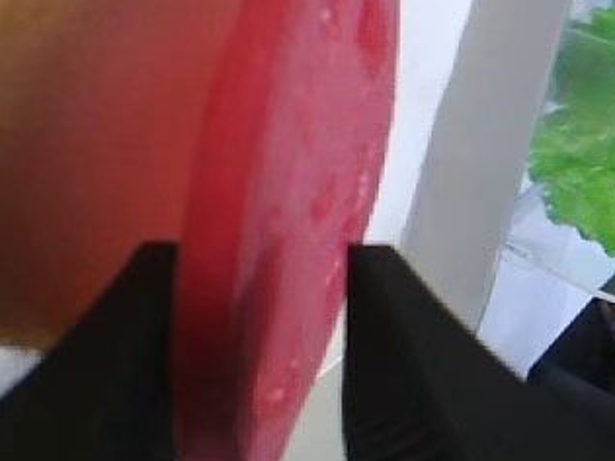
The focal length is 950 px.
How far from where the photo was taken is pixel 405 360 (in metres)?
0.09

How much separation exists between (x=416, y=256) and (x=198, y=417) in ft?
0.59

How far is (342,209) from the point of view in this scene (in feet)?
0.47

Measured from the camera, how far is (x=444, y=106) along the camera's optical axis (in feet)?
0.83

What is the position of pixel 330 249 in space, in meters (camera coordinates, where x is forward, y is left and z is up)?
(0.142, -0.003, -0.003)

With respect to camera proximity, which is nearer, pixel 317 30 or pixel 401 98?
pixel 317 30

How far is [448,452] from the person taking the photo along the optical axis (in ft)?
0.25

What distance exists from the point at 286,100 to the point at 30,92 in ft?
0.10

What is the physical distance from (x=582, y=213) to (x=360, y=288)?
0.820ft

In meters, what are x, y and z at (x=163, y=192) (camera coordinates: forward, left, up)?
(0.121, 0.018, 0.005)

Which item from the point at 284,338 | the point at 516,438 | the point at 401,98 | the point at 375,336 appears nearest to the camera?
the point at 516,438

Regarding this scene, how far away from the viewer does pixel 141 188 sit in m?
0.12

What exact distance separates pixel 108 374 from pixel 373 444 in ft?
0.10

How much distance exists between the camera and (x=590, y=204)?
339 millimetres

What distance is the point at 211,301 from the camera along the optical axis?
0.10m

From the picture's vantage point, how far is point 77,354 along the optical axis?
90mm

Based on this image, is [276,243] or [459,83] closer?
[276,243]

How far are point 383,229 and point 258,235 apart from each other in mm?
160

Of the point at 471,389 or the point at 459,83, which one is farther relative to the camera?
the point at 459,83

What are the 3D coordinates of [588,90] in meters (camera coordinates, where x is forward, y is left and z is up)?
(0.307, -0.090, 0.045)

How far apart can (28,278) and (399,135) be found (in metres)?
0.14

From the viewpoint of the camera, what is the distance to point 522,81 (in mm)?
245

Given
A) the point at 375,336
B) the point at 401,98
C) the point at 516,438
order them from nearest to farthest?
the point at 516,438
the point at 375,336
the point at 401,98
